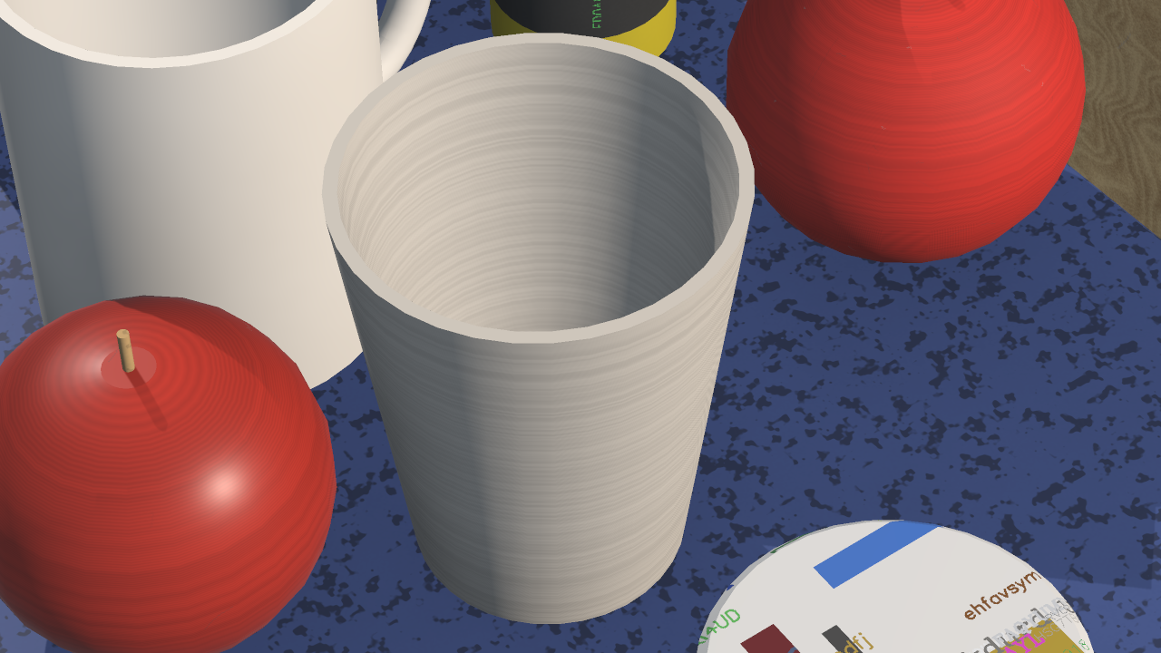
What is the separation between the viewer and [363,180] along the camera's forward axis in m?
0.68

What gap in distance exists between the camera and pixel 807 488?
29.36 inches

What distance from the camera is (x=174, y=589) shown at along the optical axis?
67.2cm

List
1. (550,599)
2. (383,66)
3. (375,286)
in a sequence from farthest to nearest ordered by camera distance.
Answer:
1. (383,66)
2. (550,599)
3. (375,286)

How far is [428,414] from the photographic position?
26.28 inches

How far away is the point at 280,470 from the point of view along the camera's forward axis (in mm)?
679

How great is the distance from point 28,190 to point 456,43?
5.76 inches

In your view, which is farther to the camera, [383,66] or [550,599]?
[383,66]

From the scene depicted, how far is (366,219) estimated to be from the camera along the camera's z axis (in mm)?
686

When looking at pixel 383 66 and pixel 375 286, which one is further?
pixel 383 66

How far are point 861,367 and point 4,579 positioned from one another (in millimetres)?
205

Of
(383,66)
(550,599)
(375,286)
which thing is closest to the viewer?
(375,286)

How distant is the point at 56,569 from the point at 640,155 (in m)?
0.15

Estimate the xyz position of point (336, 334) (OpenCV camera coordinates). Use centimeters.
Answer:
(-5.5, 0.2, 76.1)

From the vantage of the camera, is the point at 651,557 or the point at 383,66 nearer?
the point at 651,557

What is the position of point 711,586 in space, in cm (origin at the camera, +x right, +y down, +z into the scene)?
(2.8, 5.6, 72.8)

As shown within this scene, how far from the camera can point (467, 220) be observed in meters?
0.71

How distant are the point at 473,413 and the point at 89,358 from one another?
8.1 centimetres

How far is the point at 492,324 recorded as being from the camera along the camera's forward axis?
737 millimetres

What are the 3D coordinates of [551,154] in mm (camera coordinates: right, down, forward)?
(-6, -36, 708)

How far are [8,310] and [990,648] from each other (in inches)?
11.27

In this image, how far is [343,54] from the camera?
708 mm

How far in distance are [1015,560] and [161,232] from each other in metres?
0.21
